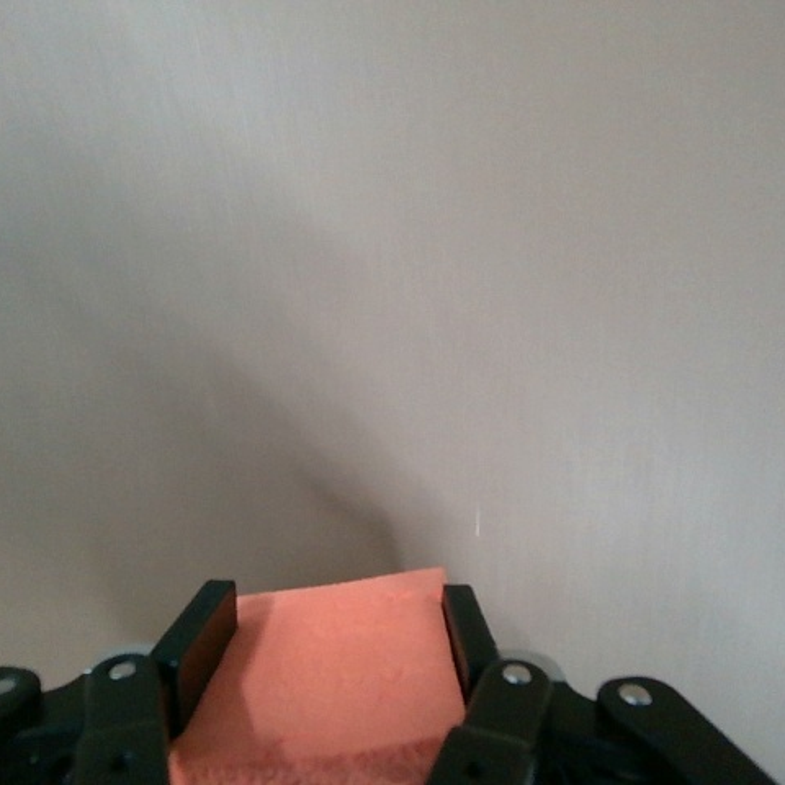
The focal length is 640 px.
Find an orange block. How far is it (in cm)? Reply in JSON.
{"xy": [340, 671], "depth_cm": 13.6}
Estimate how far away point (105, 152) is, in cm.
18.7
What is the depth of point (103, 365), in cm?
18.9
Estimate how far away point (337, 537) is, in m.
0.188
